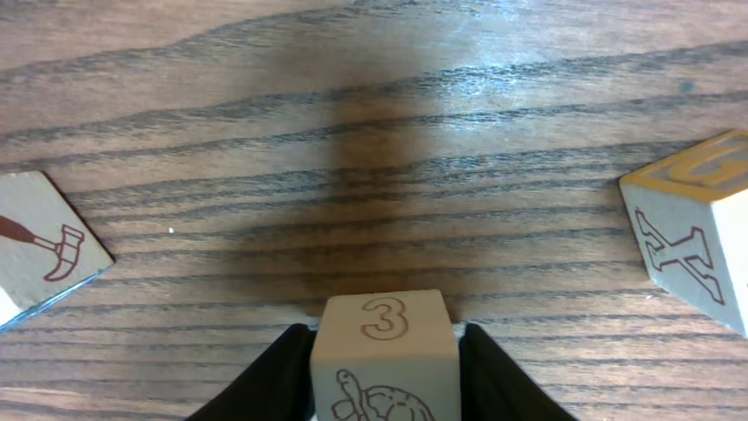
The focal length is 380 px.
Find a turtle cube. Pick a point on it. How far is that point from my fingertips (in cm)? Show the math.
Where the fingertips would meet: pixel (371, 345), depth: about 9.5 cm
Turtle cube: pixel (386, 356), depth: about 7.5 cm
Forward = object depth - fingertip depth = 7.5 - 9.5 = -2.0 cm
Right of the fingertips: about 0.3 cm
Down from the fingertips: about -0.5 cm
Total distance = sqrt(forward^2 + right^2 + down^2) = sqrt((-2.0)^2 + 0.3^2 + (-0.5)^2) = 2.1 cm
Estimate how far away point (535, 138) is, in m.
0.093
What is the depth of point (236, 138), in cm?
9.5
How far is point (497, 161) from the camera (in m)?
0.095
